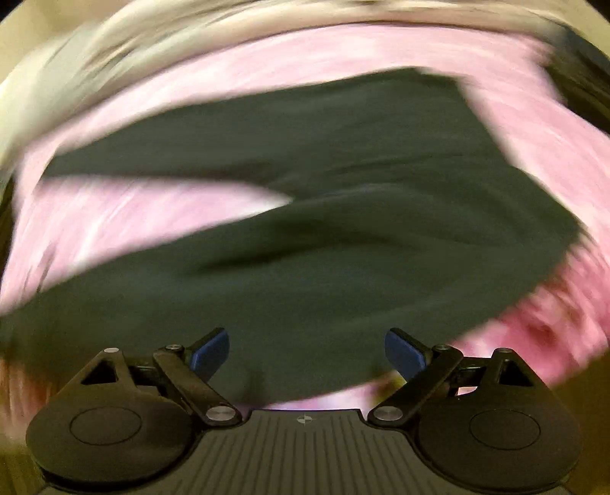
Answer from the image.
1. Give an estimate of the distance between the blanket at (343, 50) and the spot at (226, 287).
approximately 41.3 centimetres
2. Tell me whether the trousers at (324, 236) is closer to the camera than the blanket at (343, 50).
yes
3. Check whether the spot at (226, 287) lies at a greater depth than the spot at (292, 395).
yes
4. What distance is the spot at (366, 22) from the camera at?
approximately 41.6 centimetres
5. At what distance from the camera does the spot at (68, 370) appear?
approximately 21.8 centimetres
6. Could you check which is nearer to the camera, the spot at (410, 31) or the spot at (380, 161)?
the spot at (380, 161)
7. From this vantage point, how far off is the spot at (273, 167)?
approximately 27.8 centimetres
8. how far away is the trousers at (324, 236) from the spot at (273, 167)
approximately 9.5 centimetres
